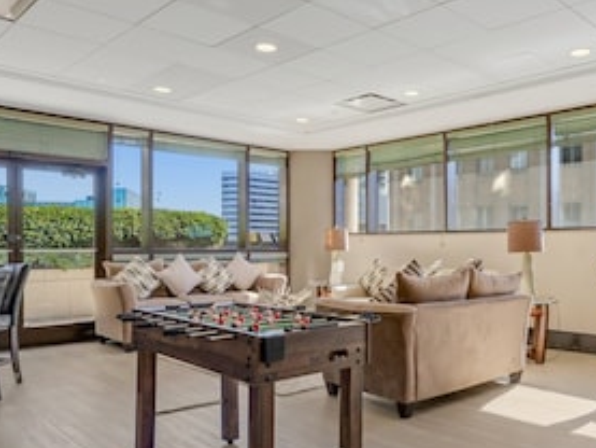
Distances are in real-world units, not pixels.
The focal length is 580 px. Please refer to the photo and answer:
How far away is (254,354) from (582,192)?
519cm

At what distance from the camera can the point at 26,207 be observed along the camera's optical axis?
23.1 feet

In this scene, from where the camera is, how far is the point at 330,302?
4187mm

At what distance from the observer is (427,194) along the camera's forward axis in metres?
7.83

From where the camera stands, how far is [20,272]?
16.0 feet

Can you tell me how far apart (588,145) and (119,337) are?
5.52 metres

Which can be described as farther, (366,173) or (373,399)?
(366,173)

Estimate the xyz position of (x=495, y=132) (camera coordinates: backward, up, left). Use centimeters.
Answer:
(-701, 114, -251)

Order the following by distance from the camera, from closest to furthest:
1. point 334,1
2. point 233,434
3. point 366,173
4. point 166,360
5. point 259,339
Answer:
point 259,339 < point 233,434 < point 334,1 < point 166,360 < point 366,173

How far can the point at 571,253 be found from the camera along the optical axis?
19.8ft

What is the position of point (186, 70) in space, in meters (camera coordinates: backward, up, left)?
(-5.60, 1.40, 0.97)

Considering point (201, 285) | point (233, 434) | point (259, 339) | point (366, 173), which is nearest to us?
point (259, 339)

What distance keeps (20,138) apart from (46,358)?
8.17 feet

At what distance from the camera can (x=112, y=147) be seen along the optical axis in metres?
7.60

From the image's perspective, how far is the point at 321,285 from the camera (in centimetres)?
790

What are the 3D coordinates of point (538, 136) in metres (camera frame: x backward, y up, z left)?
(-6.54, 1.03, -2.87)

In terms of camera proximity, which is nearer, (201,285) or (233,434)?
(233,434)

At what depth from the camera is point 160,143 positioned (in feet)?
26.2

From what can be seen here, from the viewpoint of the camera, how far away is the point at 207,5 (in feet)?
13.6

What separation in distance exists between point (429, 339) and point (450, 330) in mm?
226

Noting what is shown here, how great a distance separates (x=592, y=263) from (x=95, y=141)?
19.6 feet

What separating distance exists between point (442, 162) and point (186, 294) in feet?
12.0

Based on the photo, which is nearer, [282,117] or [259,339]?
[259,339]
